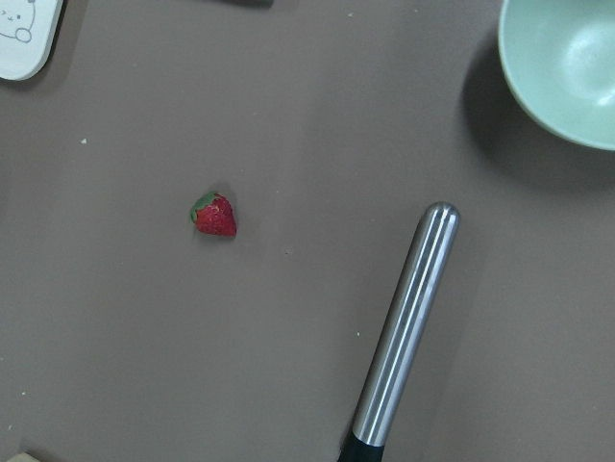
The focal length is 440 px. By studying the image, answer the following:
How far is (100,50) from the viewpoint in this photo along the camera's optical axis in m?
0.377

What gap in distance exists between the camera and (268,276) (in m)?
0.345

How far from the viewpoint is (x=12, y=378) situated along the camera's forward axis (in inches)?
16.18

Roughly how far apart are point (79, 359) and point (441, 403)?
0.306 m

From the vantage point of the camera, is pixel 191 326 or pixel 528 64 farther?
pixel 191 326

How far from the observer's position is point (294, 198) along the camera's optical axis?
1.110 ft

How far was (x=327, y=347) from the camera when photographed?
33.5 cm

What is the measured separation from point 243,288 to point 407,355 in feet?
0.441

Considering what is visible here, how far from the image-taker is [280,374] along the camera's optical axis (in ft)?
1.132

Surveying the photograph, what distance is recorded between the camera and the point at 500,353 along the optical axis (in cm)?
30.6

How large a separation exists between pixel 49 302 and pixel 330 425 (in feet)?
0.882

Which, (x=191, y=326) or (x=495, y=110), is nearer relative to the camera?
(x=495, y=110)

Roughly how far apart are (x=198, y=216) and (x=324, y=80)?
0.137 m

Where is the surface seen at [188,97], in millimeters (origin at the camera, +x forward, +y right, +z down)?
(358, -96, -106)

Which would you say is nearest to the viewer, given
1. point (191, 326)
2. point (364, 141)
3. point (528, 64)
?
point (528, 64)

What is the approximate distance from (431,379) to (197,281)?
195 millimetres

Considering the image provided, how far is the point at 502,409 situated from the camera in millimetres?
306

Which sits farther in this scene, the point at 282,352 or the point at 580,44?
the point at 282,352

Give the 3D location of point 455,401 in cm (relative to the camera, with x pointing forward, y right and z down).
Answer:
(31.4, 10.4, 12.1)

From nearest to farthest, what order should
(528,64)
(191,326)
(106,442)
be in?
(528,64) < (191,326) < (106,442)

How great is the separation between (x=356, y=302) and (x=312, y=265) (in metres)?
0.043

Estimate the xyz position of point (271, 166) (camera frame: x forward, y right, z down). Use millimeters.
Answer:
(342, -29, -49)

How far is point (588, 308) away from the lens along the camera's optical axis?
291mm
